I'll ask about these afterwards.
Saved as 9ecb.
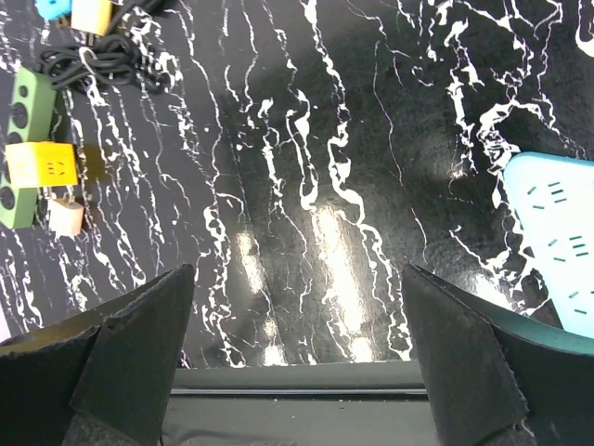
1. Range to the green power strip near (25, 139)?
51.7 centimeters or so.
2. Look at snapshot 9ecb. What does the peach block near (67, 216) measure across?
It measures about 4.7 centimeters.
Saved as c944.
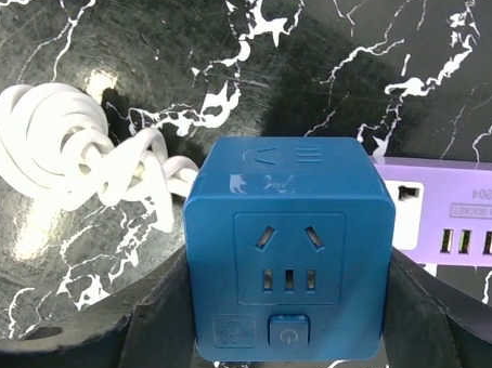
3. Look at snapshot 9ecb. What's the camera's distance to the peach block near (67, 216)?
The peach block near (67, 216) sits about 51.3 centimeters away.
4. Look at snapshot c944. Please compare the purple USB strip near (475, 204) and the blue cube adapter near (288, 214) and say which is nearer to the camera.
The blue cube adapter is closer to the camera.
